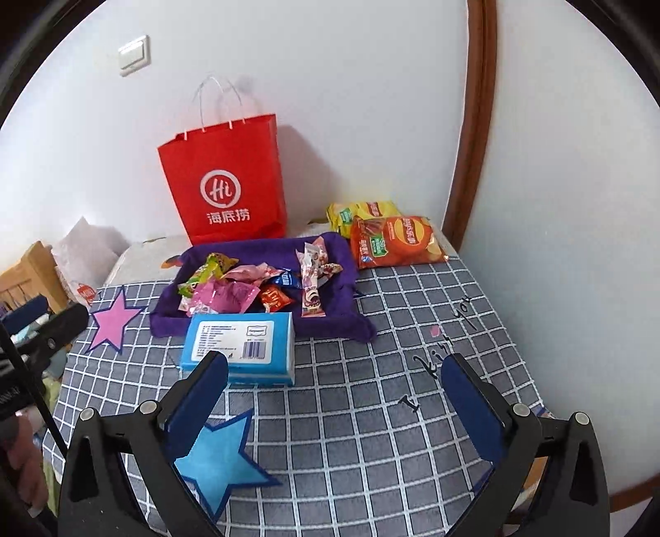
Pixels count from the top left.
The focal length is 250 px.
Q: which is deeper point <505, 100> or point <447, 140>
A: point <447, 140>
Q: Point <425, 411> is less than 510 millimetres from camera, true?
A: yes
Q: Measure point <277, 352> to point <337, 333>, straight line.
A: about 109 millimetres
Q: Tell me the distance from the viewpoint to point <429, 259>.
A: about 492 millimetres
Q: Looking at this photo, what's the depth of point <398, 364>?
A: about 344 millimetres
Q: Which is further into the scene, point <337, 333> or point <277, 352>?
A: point <337, 333>
